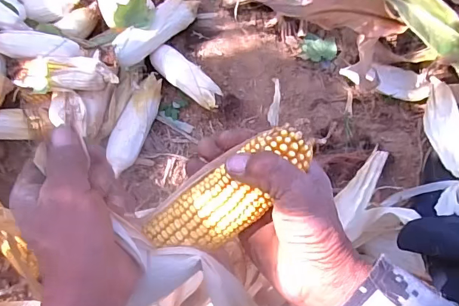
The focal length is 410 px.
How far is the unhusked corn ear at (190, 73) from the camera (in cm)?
84.8
